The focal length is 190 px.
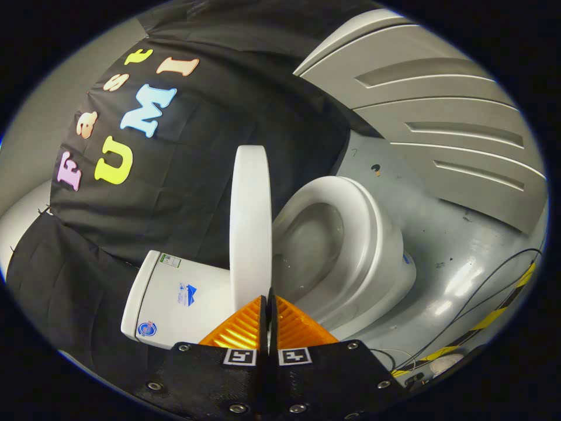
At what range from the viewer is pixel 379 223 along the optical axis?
0.778 feet

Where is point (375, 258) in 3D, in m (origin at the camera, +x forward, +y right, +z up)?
(0.223, 0.126, -0.071)

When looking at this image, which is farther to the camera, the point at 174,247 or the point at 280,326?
the point at 174,247

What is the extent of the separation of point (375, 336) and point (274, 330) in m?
0.544

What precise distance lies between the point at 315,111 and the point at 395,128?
3.033ft

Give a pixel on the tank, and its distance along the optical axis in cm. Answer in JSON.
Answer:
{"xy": [167, 301], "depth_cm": 35.6}

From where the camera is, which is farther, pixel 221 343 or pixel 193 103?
pixel 193 103

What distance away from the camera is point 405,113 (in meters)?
0.186

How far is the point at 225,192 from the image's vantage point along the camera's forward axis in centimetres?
102.8

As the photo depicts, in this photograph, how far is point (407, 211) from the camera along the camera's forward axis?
0.542 metres

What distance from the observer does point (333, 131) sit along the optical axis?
1.058m

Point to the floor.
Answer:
(447, 233)

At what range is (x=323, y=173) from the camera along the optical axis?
1.123 meters

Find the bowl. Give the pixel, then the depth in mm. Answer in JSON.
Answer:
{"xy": [342, 258], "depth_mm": 257}

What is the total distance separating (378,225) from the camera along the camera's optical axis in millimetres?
237

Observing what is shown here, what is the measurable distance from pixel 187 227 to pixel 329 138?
1.041 metres

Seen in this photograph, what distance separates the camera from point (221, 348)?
0.207 ft

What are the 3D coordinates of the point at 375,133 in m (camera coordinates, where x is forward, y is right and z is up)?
(0.830, 0.491, 0.458)

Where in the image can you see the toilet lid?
(249,224)

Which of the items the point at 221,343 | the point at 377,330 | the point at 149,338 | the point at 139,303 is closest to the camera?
the point at 221,343
